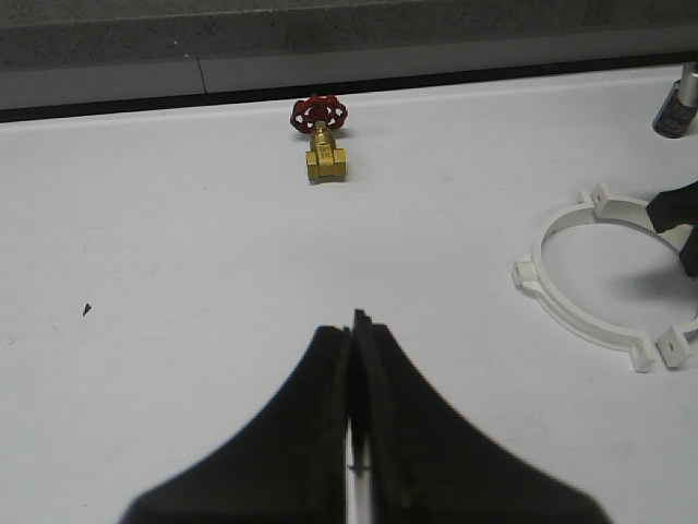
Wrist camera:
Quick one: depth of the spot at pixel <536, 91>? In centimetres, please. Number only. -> 54.9
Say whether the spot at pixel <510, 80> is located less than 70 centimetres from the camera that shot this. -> Yes
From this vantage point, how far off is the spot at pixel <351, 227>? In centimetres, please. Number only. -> 43.8
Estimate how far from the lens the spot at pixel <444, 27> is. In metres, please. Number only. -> 0.503
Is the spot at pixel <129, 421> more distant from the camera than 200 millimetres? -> Yes
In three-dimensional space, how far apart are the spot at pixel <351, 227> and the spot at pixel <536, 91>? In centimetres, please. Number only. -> 26.0
